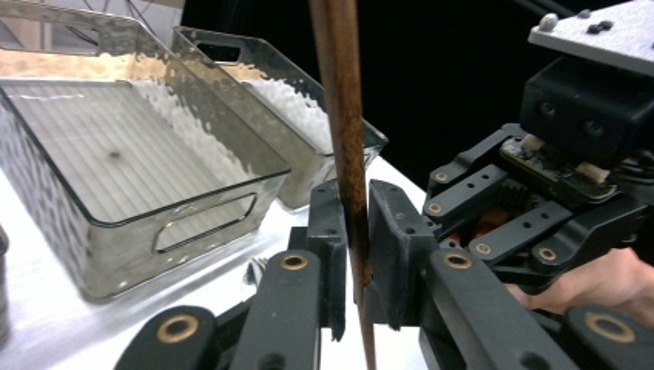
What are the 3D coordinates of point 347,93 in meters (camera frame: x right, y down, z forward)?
(0.004, -0.017, 0.063)

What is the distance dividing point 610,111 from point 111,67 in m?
0.444

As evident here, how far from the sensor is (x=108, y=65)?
14.64 inches

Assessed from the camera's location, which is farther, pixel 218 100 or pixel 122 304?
pixel 218 100

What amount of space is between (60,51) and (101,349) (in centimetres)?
29.9

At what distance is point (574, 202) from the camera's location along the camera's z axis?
0.449 feet

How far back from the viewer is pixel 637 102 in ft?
0.387

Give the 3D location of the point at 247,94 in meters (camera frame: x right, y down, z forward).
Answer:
(-0.083, -0.095, 0.352)

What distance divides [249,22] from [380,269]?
146.4 centimetres

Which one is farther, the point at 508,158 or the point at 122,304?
the point at 122,304

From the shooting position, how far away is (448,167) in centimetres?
16.1

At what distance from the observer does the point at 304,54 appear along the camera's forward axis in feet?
4.033

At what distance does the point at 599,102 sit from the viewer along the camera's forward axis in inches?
4.89

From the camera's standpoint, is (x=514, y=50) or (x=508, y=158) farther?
(x=514, y=50)

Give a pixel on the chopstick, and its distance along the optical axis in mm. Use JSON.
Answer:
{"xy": [344, 116], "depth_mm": 68}

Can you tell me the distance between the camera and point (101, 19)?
0.335 m

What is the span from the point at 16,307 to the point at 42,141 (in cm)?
15.3

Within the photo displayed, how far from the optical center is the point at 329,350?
25.8 centimetres
